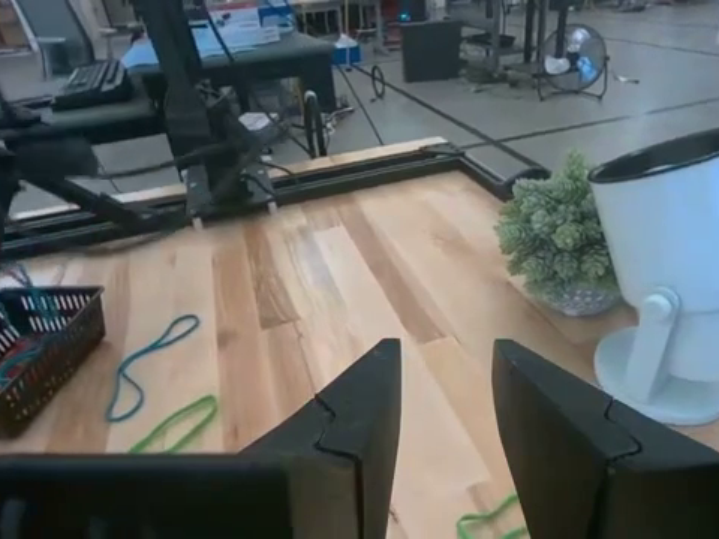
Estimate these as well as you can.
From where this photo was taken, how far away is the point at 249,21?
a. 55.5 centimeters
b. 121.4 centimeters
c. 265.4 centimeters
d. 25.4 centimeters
b

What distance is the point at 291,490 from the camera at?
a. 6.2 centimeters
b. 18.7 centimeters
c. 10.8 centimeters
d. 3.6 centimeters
d

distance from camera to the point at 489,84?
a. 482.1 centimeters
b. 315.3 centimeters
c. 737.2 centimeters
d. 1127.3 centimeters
a

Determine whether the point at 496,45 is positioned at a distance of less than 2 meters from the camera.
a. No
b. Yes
a

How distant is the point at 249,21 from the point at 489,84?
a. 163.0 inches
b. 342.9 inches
a

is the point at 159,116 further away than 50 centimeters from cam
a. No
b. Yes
b

